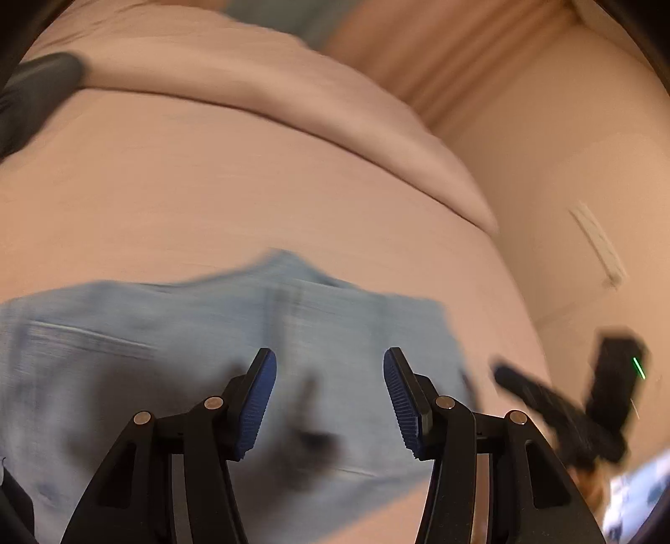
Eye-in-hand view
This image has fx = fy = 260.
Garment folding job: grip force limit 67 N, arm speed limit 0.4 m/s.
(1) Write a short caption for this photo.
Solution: Gripper above denim clothing on a bed
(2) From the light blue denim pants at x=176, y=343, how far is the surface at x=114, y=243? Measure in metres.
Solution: 0.102 m
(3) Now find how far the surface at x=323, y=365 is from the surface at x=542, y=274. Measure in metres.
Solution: 1.082 m
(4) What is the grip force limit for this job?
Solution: 67 N
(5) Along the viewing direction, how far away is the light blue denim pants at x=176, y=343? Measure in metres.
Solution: 0.135 m
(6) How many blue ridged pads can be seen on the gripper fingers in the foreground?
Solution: There are two blue ridged pads.
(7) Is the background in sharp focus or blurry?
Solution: Blurry
